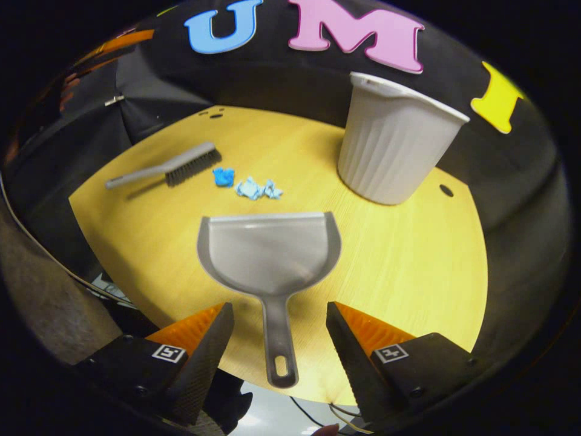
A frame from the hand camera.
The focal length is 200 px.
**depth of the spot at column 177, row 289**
0.238 m.

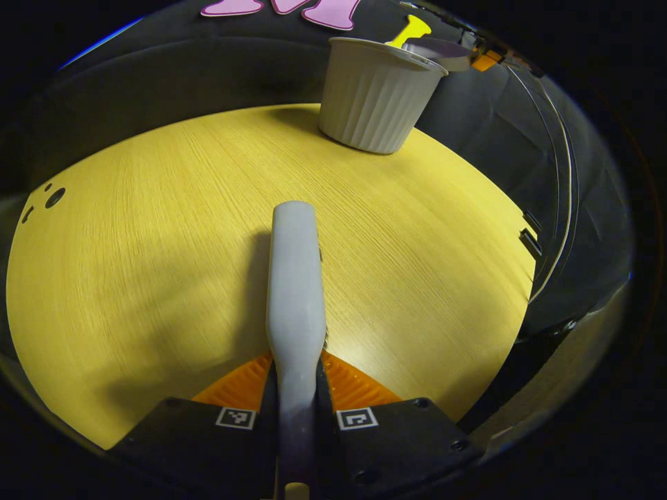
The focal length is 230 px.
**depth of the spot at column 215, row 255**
0.179 m.

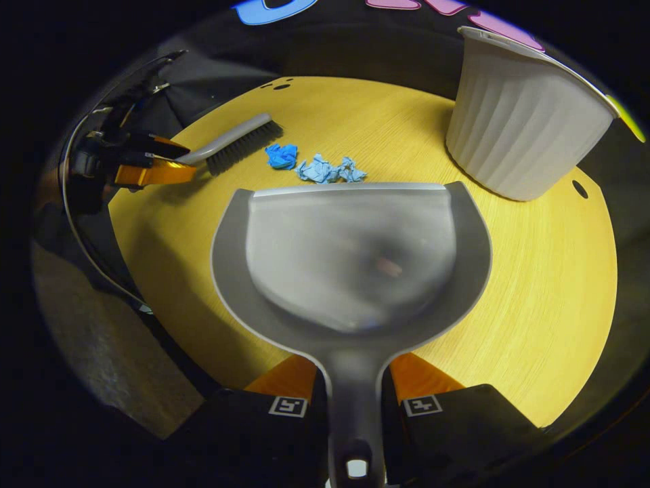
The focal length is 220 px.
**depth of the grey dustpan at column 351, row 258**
0.171 m.

